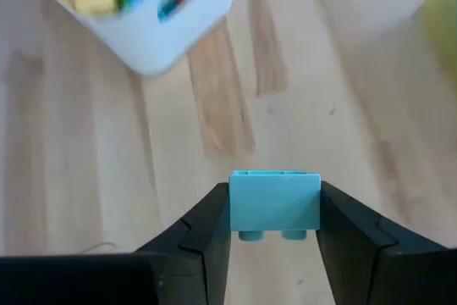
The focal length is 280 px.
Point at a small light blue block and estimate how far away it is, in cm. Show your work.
Location: (273, 195)
Edge pixels: (230, 201), (319, 201)
Span in the image = 319 - 230 = 89 px
Real span ≈ 3.0 cm
Depth = focal length · real span / span in the image = 280 · 3.0 / 89 = 9.4 cm
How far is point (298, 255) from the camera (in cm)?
21.0
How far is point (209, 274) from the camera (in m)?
0.071
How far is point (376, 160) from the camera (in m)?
0.228
